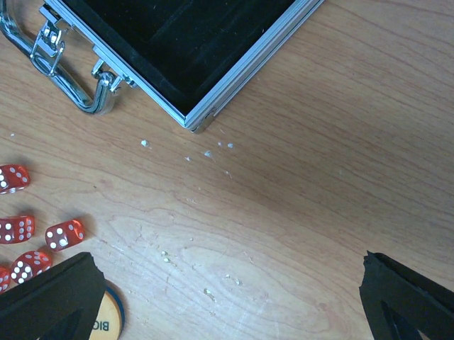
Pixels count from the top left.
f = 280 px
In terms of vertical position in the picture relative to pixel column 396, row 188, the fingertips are further down.
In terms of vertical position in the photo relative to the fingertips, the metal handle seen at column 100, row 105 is further up.
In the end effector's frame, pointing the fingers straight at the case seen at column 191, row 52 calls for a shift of 1.0 inches to the left and 2.5 inches up.
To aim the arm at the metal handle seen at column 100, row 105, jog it 3.1 inches to the left and 1.4 inches up.
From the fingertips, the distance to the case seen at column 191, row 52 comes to 5.2 inches.
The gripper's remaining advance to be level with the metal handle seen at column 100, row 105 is 3.6 inches.
